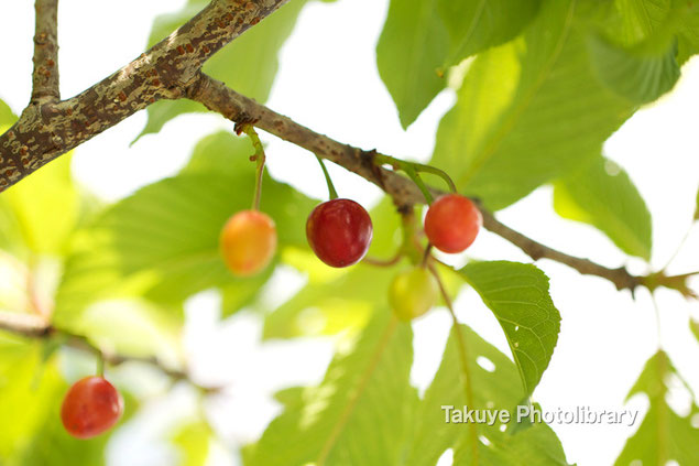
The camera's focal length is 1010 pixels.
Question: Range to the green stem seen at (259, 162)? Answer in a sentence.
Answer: Measured from the camera, the green stem seen at (259, 162) is 216 mm away.

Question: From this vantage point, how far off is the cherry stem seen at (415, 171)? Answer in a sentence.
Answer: The depth of the cherry stem seen at (415, 171) is 218 mm.

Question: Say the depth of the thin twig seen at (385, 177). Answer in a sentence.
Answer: From the viewpoint of this photo, the thin twig seen at (385, 177) is 230 mm away.

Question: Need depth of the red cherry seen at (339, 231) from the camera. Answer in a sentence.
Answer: From where the picture was taken, the red cherry seen at (339, 231) is about 221 mm away.

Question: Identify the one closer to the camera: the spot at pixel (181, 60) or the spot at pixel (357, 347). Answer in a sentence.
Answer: Looking at the spot at pixel (181, 60) and the spot at pixel (357, 347), what sits nearer the lens is the spot at pixel (181, 60).

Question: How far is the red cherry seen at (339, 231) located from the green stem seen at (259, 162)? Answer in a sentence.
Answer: The distance from the red cherry seen at (339, 231) to the green stem seen at (259, 162) is 23 mm.

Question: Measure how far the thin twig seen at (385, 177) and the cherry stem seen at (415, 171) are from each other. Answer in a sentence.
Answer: The distance from the thin twig seen at (385, 177) to the cherry stem seen at (415, 171) is 13 mm.

